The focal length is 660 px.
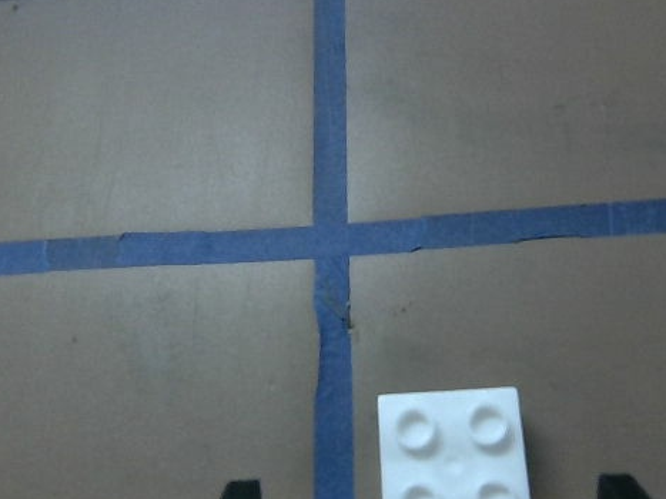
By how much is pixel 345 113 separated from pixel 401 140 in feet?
0.064

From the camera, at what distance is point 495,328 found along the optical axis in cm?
17.0

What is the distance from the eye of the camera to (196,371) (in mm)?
180

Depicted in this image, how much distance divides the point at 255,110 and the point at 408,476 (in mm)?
119

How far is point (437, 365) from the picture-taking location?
0.170 meters

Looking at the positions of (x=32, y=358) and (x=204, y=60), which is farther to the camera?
(x=204, y=60)

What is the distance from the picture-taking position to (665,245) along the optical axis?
0.170 metres

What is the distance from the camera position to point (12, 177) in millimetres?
213

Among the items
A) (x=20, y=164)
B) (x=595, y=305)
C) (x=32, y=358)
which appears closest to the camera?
(x=595, y=305)

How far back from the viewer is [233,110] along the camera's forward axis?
0.208 meters

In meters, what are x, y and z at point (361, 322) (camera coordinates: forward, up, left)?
(0.177, -0.020, -0.008)

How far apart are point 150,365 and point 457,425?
0.086m

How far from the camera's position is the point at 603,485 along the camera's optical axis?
0.464 ft

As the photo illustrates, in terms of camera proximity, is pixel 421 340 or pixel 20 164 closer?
pixel 421 340

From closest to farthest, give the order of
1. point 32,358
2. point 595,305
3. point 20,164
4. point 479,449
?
point 479,449 → point 595,305 → point 32,358 → point 20,164

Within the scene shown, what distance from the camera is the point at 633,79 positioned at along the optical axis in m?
0.189

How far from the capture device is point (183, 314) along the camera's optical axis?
0.187 m

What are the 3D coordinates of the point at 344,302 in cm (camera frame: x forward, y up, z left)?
(18.0, -1.5, -0.3)

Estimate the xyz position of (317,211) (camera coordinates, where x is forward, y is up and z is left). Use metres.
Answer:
(0.191, 0.011, 0.004)

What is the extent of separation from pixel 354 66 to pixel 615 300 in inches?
4.09

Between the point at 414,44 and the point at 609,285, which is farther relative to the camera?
the point at 414,44

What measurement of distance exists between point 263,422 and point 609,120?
128 millimetres

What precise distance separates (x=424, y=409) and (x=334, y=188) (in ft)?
0.243
